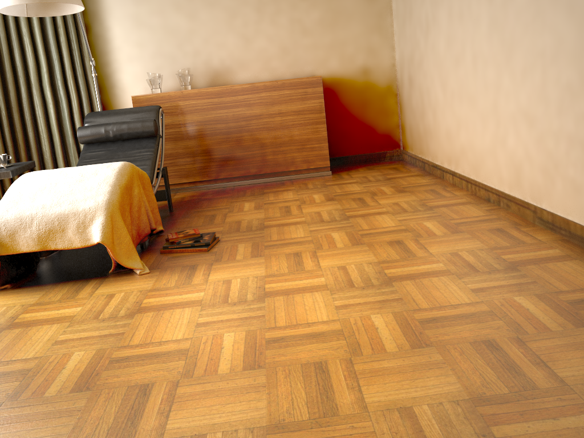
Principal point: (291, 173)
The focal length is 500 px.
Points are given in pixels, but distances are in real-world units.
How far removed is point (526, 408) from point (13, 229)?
2246 mm

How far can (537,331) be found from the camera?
61.7 inches

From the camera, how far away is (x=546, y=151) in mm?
2437

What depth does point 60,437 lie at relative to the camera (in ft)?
4.27

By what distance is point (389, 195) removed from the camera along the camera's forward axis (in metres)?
3.58

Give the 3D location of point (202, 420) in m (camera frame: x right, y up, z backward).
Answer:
(-0.23, -0.64, -1.31)

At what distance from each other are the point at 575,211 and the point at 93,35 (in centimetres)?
422

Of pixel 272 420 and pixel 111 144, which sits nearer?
pixel 272 420

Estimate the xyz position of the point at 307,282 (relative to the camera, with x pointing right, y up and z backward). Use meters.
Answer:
(0.06, -0.46, -2.16)

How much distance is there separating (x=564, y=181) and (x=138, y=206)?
2175 mm

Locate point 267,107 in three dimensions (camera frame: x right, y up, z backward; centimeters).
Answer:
(-21, 59, -446)

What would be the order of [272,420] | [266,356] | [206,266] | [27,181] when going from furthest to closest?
[27,181] → [206,266] → [266,356] → [272,420]

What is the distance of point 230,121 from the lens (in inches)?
176

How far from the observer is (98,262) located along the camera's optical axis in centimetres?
274

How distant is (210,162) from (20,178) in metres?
1.94

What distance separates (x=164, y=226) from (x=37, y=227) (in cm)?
104

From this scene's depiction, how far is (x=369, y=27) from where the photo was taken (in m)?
4.83

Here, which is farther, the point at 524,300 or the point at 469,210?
the point at 469,210

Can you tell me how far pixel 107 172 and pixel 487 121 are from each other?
222 centimetres

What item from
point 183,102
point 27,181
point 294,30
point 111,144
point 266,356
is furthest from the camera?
point 294,30

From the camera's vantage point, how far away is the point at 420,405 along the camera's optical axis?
1.28m

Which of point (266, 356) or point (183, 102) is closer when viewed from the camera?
point (266, 356)

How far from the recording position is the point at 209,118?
4.45 meters
